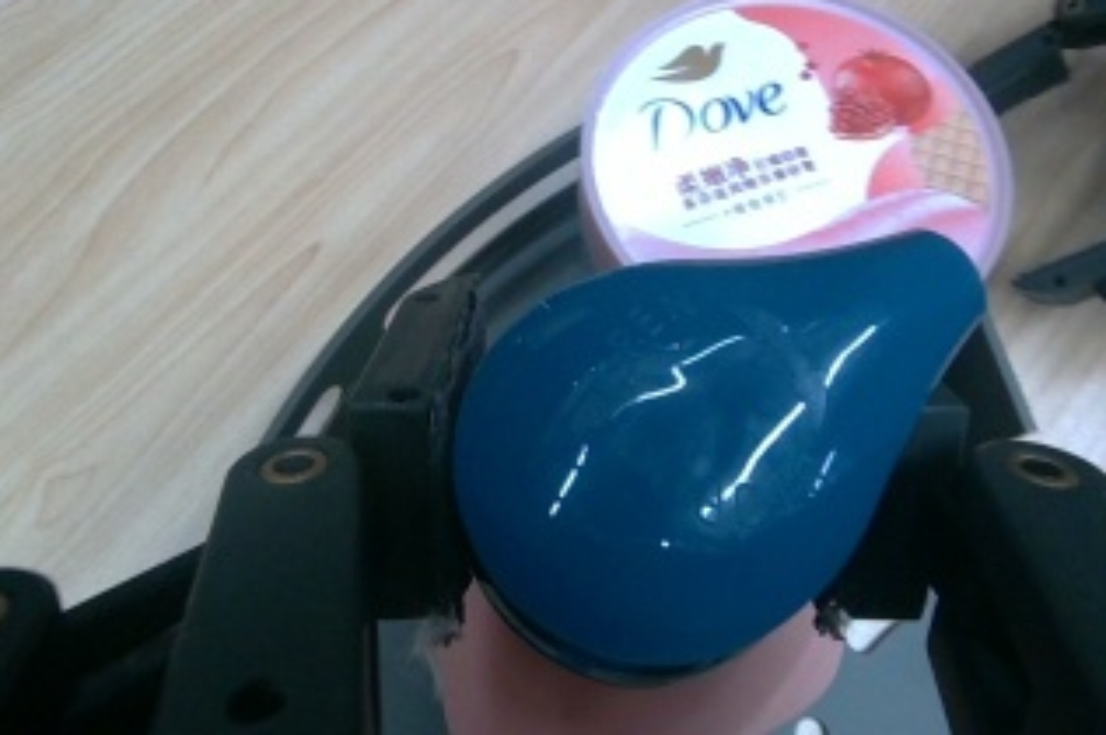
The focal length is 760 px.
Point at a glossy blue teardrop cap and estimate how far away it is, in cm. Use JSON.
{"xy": [705, 435], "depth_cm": 7.3}
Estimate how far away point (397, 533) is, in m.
0.079
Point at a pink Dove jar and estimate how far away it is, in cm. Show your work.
Location: (799, 134)
Opposite edges: (587, 124), (1003, 136)
Size in the image = sqrt((1003 - 587)^2 + (136 - 124)^2) = 416 px
Real size ≈ 9.5 cm
Distance from the camera = focal length * real size / size in the image = 760 * 9.5 / 416 = 17.4 cm
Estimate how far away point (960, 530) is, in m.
0.075
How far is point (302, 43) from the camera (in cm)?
27.5
